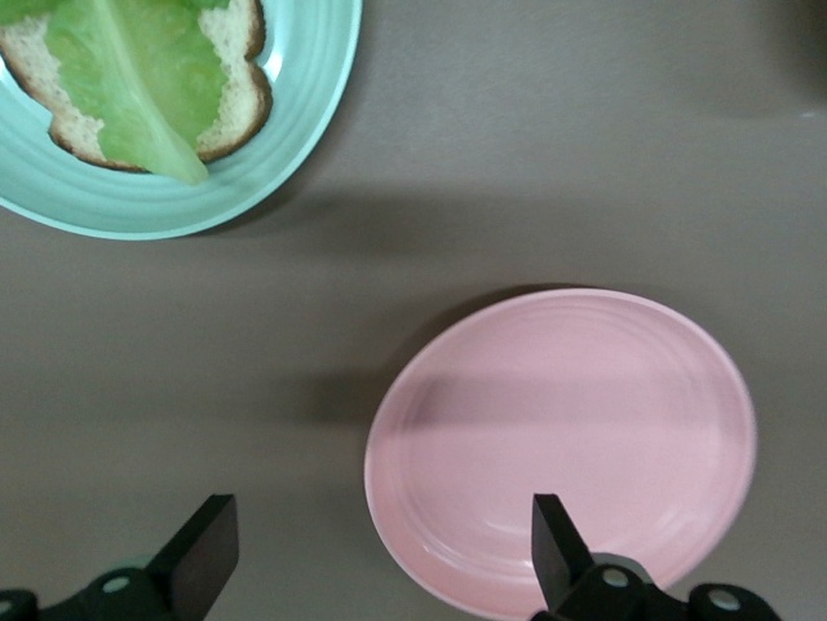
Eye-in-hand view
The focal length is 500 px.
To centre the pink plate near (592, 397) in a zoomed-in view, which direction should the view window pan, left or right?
Right.
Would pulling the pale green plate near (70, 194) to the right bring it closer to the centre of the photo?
Yes.
